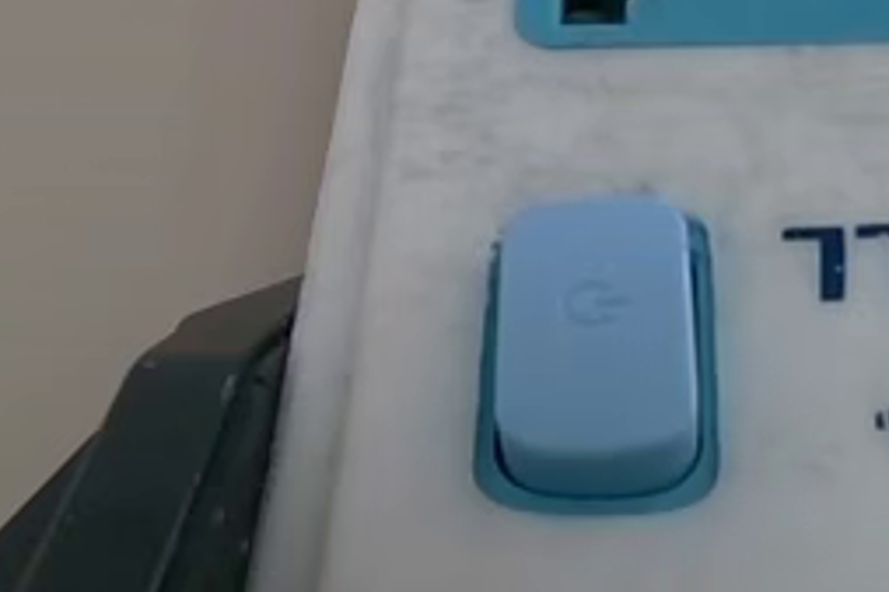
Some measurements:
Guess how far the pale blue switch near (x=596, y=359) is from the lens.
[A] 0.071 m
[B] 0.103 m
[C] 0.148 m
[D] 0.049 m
A
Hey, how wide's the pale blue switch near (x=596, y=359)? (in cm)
1.1 cm.
